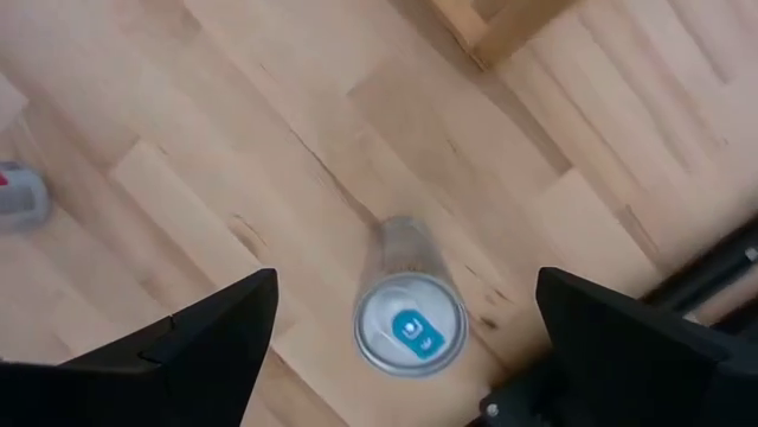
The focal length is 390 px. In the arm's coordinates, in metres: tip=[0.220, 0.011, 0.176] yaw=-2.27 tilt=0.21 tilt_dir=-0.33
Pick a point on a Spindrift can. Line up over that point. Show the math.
Spindrift can: pixel (411, 322)
Where the gripper would land: (409, 201)
Gap right in the picture: about 0.001 m
Gap up in the picture: about -0.037 m
Picture right, in the arm's axes = (cos(yaw), sin(yaw)) = (cos(-2.27), sin(-2.27)) = (-0.644, -0.765)
Picture up, in the arm's axes = (-sin(yaw), cos(yaw)) = (0.765, -0.644)
Move = gap right * picture right + gap up * picture up = 0.001 * (-0.644, -0.765) + (-0.037) * (0.765, -0.644) = (-0.029, 0.023) m
New position = tip + move = (0.220, 0.011) + (-0.029, 0.023) = (0.191, 0.034) m
Distance to move = sqrt((-0.029)^2 + 0.023^2) = 0.037 m
Lined up before the move (within 0.02 m)? 0.037 >= 0.02, so no
